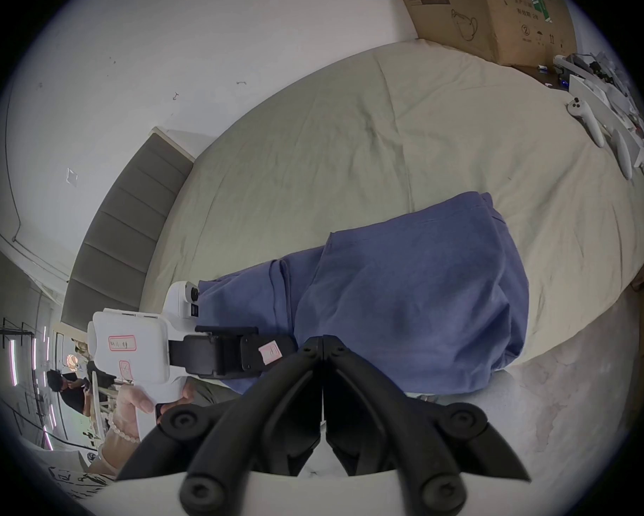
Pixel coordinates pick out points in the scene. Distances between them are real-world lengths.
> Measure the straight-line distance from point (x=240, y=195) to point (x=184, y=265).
23.6 cm
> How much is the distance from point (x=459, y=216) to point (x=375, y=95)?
37.0 cm
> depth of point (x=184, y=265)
44.0 cm
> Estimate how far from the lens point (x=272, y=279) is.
23.7 cm
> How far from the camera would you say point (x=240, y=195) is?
41.9 cm
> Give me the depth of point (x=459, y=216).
17.2 cm
